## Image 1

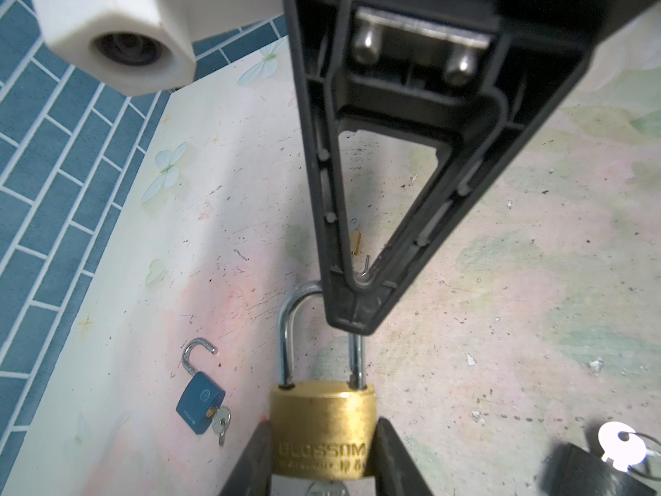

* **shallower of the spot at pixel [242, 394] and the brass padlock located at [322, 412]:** the brass padlock located at [322, 412]
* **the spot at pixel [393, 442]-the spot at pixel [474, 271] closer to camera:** the spot at pixel [393, 442]
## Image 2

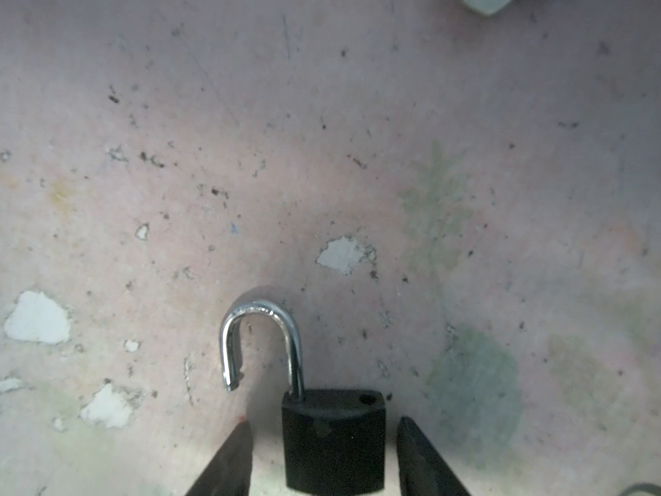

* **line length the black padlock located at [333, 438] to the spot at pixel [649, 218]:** 11.2 cm
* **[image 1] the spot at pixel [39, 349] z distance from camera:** 38.2 cm
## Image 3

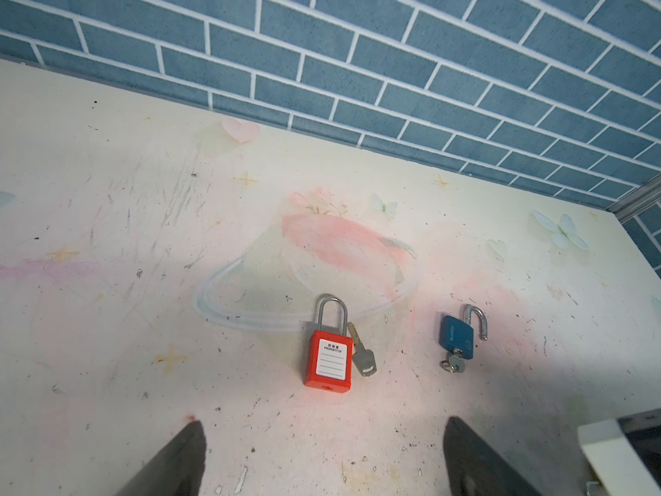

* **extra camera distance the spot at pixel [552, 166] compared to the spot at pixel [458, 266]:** 18.1 cm
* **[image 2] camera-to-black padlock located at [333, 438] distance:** 7.8 cm
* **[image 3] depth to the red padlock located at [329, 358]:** 24.6 cm
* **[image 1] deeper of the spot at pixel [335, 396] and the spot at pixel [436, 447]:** the spot at pixel [436, 447]
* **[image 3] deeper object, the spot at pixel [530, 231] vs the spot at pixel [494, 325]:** the spot at pixel [530, 231]
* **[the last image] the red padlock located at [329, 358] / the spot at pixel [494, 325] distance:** 23.9 cm
